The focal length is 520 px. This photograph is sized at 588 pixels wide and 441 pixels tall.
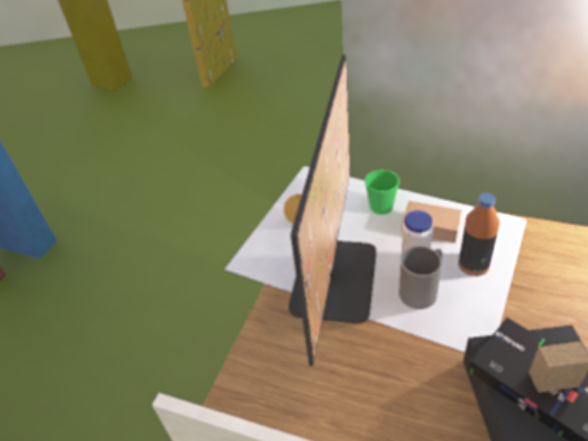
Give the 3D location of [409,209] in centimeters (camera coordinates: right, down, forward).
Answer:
(27.1, -2.6, 120.6)

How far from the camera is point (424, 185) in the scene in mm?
1656

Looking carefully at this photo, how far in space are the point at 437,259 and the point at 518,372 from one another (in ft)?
0.896

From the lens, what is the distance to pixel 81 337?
72.49 inches

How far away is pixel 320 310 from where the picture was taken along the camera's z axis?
925 millimetres

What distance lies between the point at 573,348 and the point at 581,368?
1.14 inches

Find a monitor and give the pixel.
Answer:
[324,231]

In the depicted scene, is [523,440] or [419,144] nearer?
[523,440]

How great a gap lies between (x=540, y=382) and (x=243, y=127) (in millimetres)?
2159

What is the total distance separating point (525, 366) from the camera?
0.822 m

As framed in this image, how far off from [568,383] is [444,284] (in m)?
0.346

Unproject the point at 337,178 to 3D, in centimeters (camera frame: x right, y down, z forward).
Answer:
(8.7, -8.4, 103.0)

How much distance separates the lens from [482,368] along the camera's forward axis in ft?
2.716

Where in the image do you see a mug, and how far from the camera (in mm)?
(416, 286), 1006 mm

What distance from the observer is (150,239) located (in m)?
2.161

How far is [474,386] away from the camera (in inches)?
35.78

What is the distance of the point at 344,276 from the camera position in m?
1.123

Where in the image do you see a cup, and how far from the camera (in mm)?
[382, 198], 1215 mm

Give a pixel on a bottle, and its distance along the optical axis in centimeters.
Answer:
(479, 238), 102.0 centimeters
